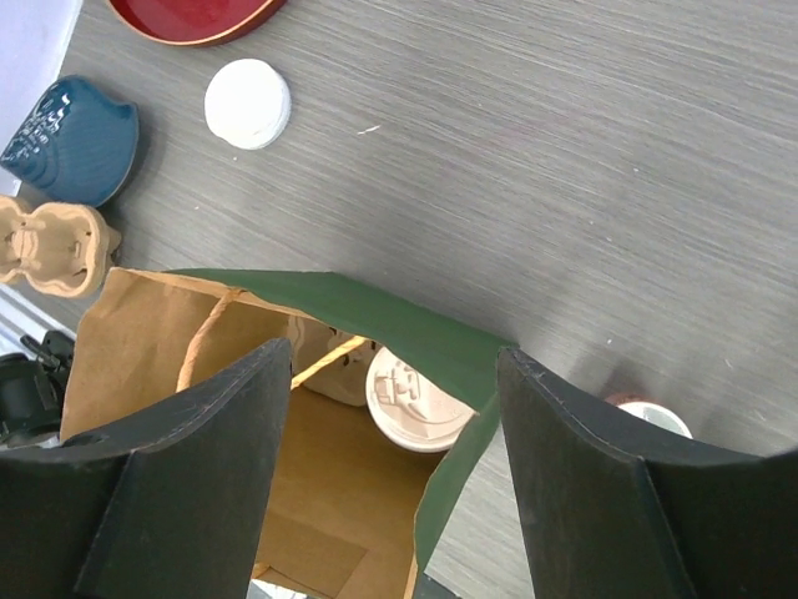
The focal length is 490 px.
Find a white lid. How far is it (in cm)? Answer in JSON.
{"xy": [247, 96], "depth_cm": 50.5}
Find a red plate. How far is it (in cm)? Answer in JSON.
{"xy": [167, 21], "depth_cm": 56.1}
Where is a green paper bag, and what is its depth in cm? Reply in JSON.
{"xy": [362, 506], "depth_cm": 32.0}
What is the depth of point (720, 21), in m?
0.406
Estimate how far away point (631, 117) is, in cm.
42.7
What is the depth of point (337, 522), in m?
0.294
